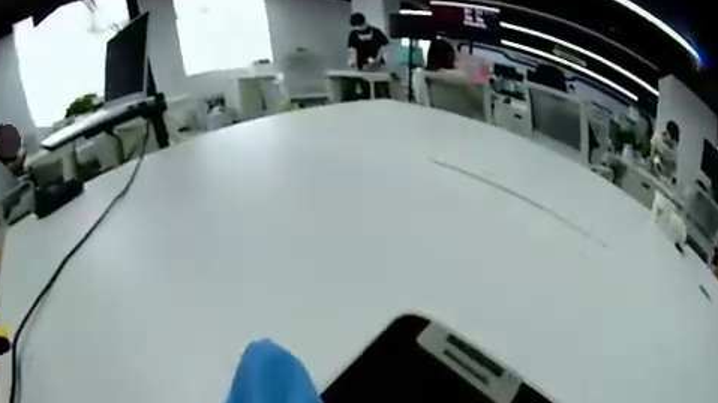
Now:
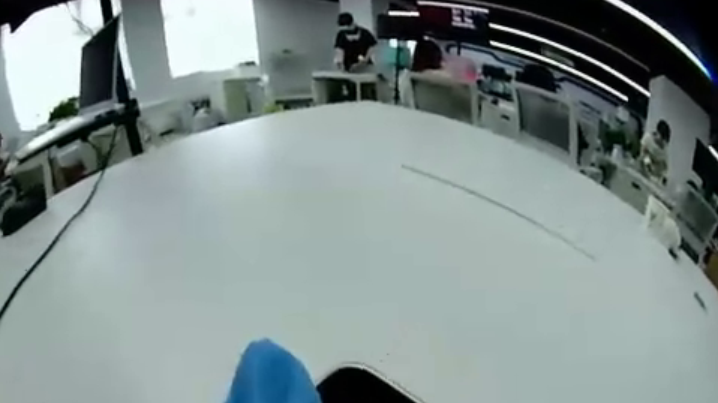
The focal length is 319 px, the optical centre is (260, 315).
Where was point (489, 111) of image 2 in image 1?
[502, 110]
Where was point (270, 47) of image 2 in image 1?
[284, 45]
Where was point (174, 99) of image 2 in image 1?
[190, 97]
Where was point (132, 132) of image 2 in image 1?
[159, 125]
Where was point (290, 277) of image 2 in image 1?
[345, 247]
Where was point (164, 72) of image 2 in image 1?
[178, 70]
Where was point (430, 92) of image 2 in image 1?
[446, 91]
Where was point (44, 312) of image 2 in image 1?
[101, 279]
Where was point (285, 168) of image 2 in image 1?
[322, 158]
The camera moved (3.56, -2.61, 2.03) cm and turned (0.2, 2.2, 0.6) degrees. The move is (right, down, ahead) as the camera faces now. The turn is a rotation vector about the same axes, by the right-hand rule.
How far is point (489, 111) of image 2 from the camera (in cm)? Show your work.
Match in image 1: (502, 110)
Lens distortion: too large to triangulate
Depth ≈ 150.0 cm
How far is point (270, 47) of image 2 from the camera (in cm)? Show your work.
Match in image 1: (284, 45)
Lens distortion: too large to triangulate
Depth ≈ 386.1 cm
